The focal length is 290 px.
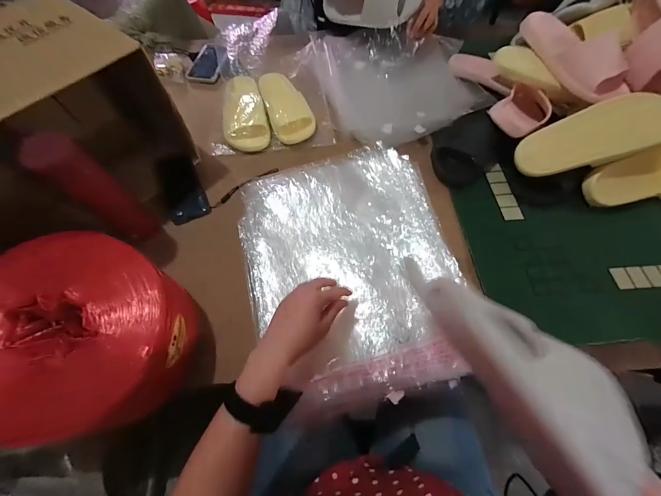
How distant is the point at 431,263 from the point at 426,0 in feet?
2.335

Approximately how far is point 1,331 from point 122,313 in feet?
0.501

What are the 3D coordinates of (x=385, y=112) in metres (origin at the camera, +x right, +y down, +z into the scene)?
(0.131, -0.323, 0.692)

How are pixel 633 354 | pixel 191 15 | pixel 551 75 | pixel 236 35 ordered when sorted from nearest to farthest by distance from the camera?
pixel 633 354, pixel 551 75, pixel 236 35, pixel 191 15

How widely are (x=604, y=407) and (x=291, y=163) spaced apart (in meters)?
0.636

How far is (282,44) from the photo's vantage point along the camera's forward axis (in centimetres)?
92.2

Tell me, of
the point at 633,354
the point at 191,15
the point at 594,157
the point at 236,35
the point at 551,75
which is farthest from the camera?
the point at 191,15

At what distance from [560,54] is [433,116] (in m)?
0.256

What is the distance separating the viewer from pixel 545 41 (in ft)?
1.979

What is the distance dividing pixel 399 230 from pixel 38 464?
764mm

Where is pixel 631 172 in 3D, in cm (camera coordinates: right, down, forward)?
(59.4, -14.8, 57.3)

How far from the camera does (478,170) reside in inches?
24.18

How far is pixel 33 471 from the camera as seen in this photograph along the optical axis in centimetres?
50.6

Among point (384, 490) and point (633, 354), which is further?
point (633, 354)

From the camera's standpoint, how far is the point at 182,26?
1.049 meters

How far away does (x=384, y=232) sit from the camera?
0.521m

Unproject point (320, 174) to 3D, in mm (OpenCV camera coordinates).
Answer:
(-20, -145, 570)

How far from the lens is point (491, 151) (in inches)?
25.23

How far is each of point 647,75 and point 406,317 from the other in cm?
67.5

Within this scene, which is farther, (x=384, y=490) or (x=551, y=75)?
(x=551, y=75)

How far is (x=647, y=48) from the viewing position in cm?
56.9

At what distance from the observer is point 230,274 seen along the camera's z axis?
709mm

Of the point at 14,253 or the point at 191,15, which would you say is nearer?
the point at 14,253
